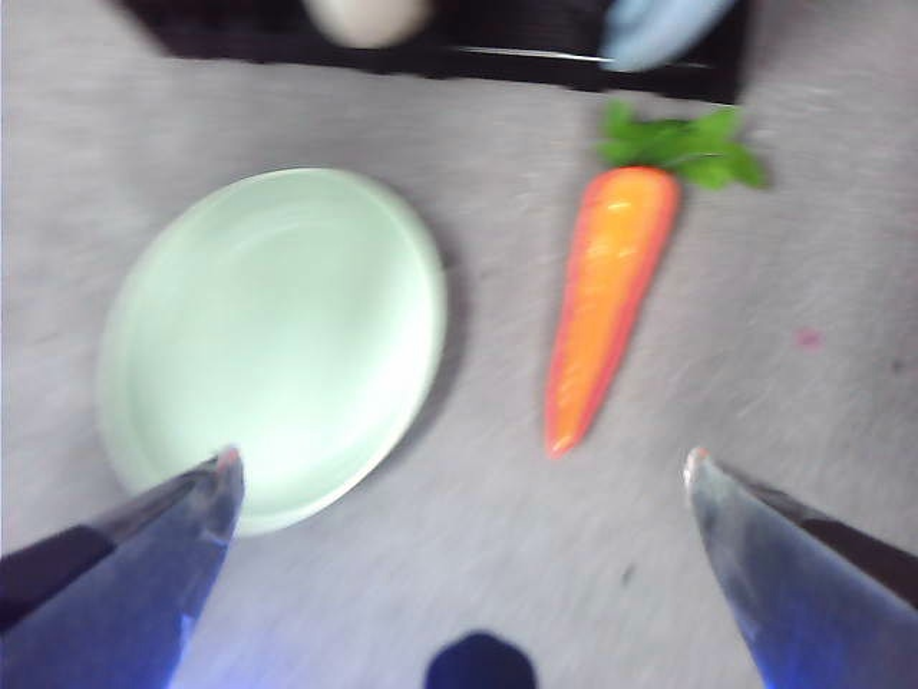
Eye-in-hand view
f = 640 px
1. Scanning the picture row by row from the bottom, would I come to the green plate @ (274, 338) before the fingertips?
No.
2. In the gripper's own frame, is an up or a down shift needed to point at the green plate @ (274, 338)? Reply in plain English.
In gripper coordinates, pointing straight at the green plate @ (274, 338) requires the gripper to move down.
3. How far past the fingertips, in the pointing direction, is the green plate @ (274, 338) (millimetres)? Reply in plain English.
The gripper's remaining advance to be level with the green plate @ (274, 338) is 233 millimetres.
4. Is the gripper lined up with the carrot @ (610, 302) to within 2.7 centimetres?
No.
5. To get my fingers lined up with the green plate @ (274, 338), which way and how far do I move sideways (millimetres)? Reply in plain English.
In the left-right direction, the green plate @ (274, 338) is displaced from the claw by 112 millimetres left.
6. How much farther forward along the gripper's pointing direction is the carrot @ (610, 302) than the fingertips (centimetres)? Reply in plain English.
For the fingertips to be even with the carrot @ (610, 302), the arm must advance 17.0 centimetres.
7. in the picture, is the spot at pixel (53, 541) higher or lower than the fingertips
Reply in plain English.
The spot at pixel (53, 541) is lower in the picture.
